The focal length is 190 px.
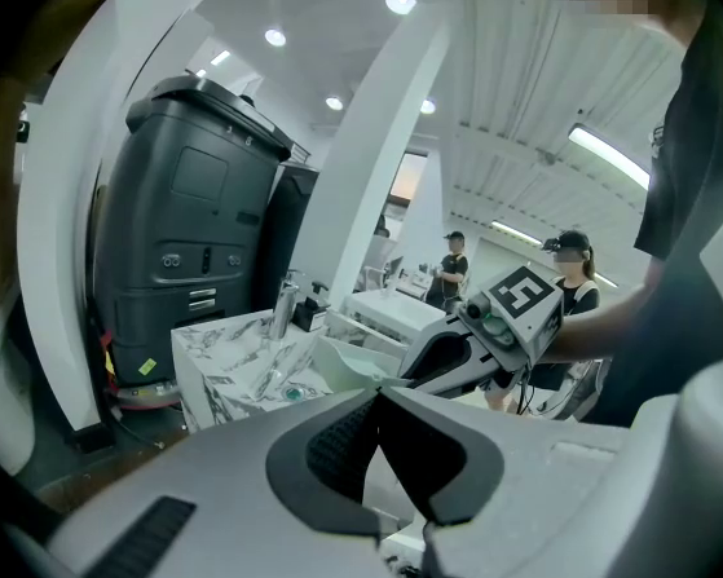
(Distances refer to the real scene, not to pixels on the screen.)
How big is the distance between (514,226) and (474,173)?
2.165 metres

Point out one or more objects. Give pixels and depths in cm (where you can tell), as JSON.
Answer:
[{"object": "sink", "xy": [224, 351], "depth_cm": 34.7}, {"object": "dish", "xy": [352, 362]}]

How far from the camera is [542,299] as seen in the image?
0.145m

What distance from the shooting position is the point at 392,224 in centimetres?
534.1

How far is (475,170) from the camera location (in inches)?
104.69

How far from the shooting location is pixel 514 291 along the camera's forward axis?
0.567 ft

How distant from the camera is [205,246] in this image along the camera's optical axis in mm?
528

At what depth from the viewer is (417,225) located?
196.38 inches

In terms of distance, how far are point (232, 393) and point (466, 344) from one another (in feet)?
1.016

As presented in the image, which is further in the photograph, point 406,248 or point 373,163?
point 406,248

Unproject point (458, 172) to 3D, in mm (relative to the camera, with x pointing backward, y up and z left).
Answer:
(-2965, 2126, -1721)

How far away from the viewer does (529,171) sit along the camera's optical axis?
194.8cm

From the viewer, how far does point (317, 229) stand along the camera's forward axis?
2.544ft

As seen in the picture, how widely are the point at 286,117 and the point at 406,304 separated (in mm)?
5216

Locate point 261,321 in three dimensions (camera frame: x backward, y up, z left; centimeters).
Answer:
(-45.2, -7.8, 24.3)

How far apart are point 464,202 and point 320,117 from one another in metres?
4.199

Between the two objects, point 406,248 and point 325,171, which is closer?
point 325,171

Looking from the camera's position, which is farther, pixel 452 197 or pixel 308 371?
pixel 452 197
